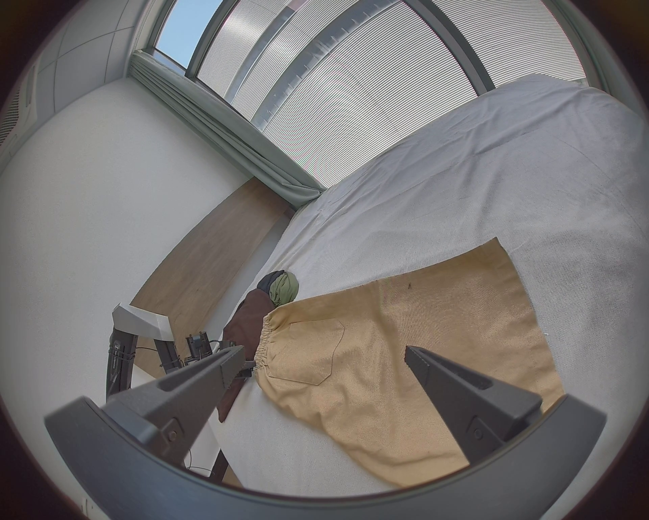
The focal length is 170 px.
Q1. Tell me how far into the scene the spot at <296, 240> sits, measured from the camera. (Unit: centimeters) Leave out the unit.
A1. 86.5

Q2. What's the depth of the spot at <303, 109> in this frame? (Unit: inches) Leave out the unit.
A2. 36.5

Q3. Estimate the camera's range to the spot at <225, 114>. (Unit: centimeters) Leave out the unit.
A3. 92.9

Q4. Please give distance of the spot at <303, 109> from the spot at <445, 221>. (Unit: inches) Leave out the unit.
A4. 46.6

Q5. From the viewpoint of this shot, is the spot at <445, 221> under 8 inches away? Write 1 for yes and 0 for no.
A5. 0

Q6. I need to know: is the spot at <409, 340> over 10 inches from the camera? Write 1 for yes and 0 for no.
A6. 0

